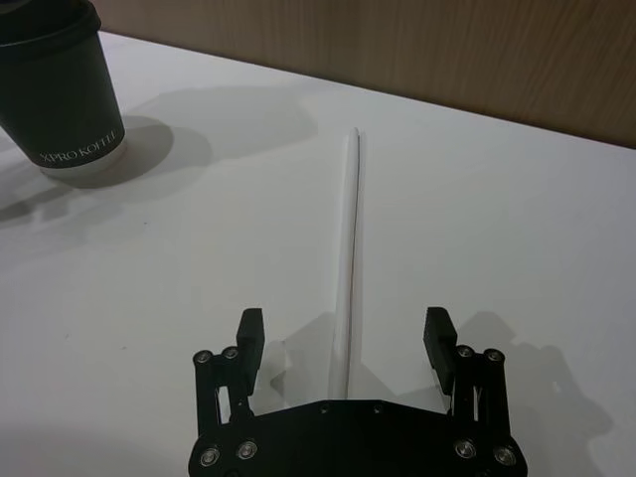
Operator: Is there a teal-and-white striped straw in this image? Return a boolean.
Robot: false
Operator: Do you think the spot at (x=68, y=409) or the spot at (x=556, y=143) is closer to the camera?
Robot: the spot at (x=68, y=409)
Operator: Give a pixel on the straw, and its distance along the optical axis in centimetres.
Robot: (x=348, y=249), 23.5cm
